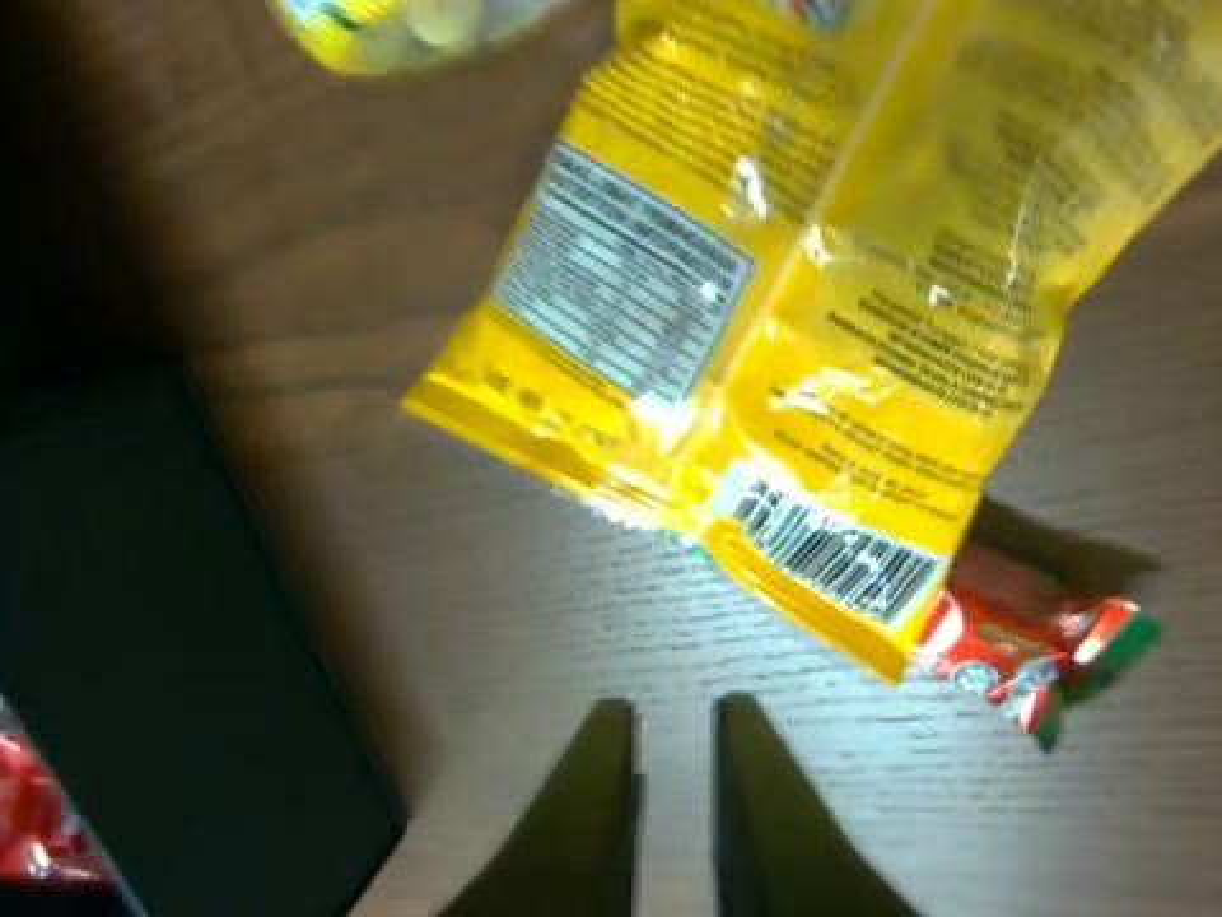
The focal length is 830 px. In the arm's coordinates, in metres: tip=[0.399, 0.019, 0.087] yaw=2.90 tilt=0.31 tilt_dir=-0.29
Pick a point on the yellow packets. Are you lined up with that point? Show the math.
Yellow packets: pixel (879, 304)
Going straight down, the gripper lands at: (767, 525)
Gap right in the picture ≈ 0.016 m
Gap up in the picture ≈ 0.041 m
Picture right, in the arm's axes = (cos(yaw), sin(yaw)) = (cos(2.90), sin(2.90)) = (-0.971, 0.239)
Picture up, in the arm's axes = (-sin(yaw), cos(yaw)) = (-0.239, -0.971)
Move = gap right × picture right + gap up × picture up = 0.016 × (-0.971, 0.239) + 0.041 × (-0.239, -0.971) = (-0.025, -0.036) m
Target = tip + move = (0.399, 0.019) + (-0.025, -0.036) = (0.374, -0.017) m
Distance to move = √((-0.025)² + (-0.036)²) = 0.044 m
Lined up (within 0.02 m)? 0.044 ≥ 0.02, so no
